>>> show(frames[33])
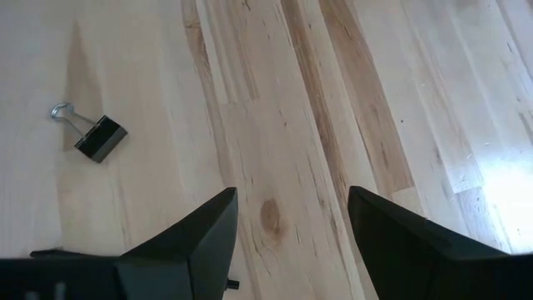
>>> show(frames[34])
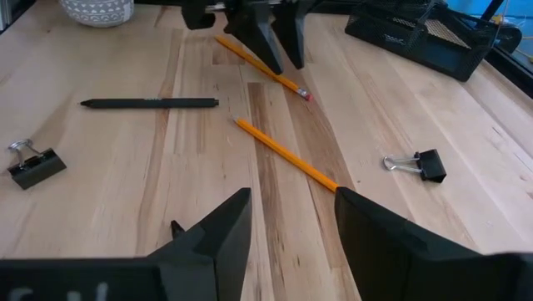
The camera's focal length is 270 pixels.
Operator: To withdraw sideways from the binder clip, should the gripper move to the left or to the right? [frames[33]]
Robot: Right.
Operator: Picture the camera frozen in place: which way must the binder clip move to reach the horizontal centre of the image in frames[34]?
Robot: Right.
